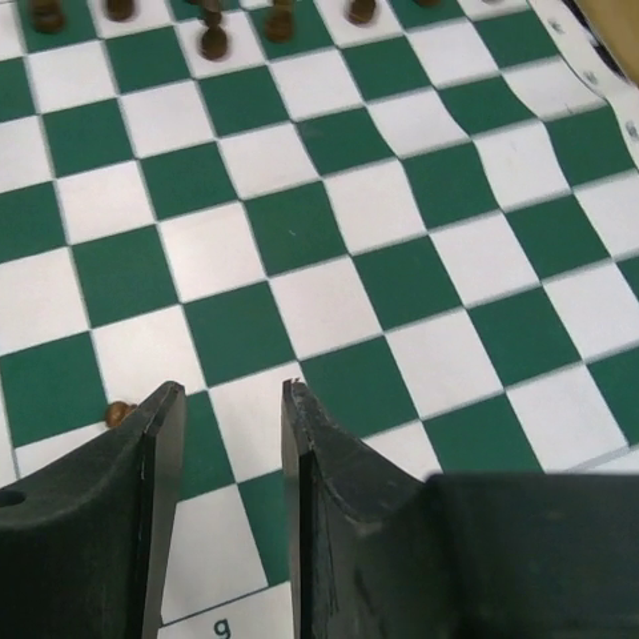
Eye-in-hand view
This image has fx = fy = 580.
### I need the approach-axis distance from the fingertips to the small brown pawn at [214, 39]. Measure in centimetres.
around 20.1 cm

### I need the approach-axis distance from the fingertips to the board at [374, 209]. Measure in centimetres.
around 11.8 cm

### Should the jaws be shifted right to match up with the small brown pawn at [214, 39]?
nope

### To center the gripper on the board, go left or right?
right

